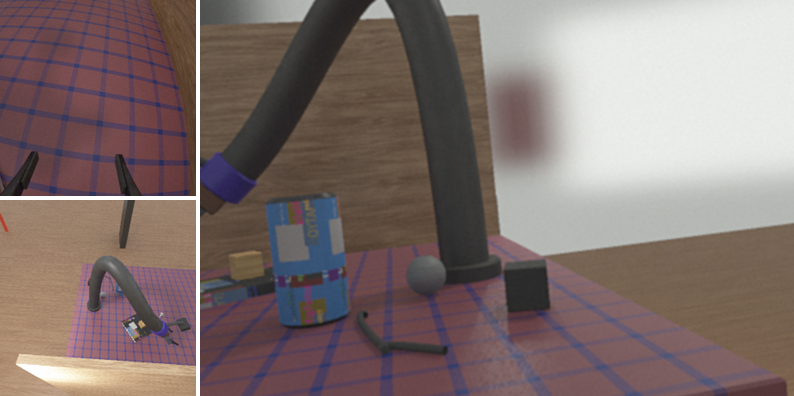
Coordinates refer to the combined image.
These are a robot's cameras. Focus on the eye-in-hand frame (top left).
Prompt: What is the depth value of pixel (x=161, y=107)?
A) 0.22 m B) 0.11 m
Response: A

Prompt: Which of pixel (x=103, y=17) and pixel (x=46, y=65) is at the front, depth-wise?
A) pixel (x=103, y=17) B) pixel (x=46, y=65)
Response: B

Prompt: In this picture, how far from the camera is pixel (x=68, y=109)?
A) 0.19 m B) 0.10 m
Response: A

